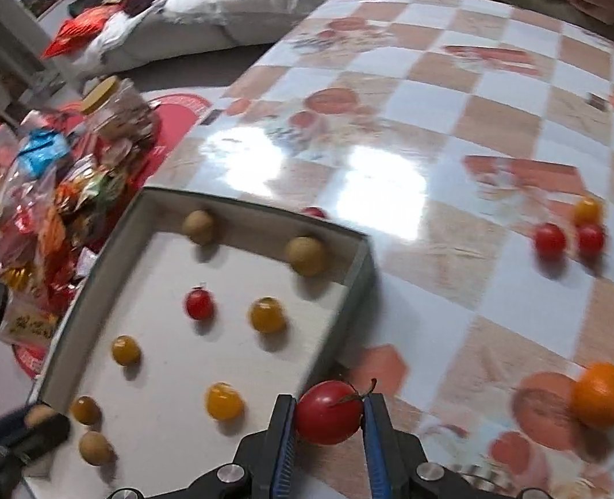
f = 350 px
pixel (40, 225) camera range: 577 mm.
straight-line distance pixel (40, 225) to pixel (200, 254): 565 mm.
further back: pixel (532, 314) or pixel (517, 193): Pixel (517, 193).
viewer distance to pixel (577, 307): 164 mm.
